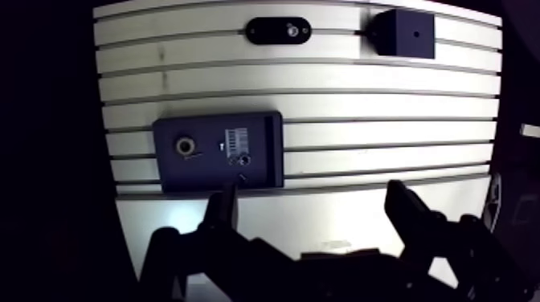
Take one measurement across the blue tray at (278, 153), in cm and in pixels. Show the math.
Physical size ≈ 21.2 cm
Edge pixels: (155, 155), (283, 148)
Size in pixels = √((283 - 155)² + (155 - 148)²) = 128 px
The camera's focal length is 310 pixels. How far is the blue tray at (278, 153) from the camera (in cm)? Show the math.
Distance from the camera = focal length · physical size / size in pixels = 310 · 21.2 / 128 = 51.3 cm
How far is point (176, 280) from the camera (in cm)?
9.6
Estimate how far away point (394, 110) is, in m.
0.513
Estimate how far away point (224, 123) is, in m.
0.502
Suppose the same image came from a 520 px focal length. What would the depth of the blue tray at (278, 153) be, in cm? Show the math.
Distance from the camera = focal length · physical size / size in pixels = 520 · 21.2 / 128 = 86.1 cm
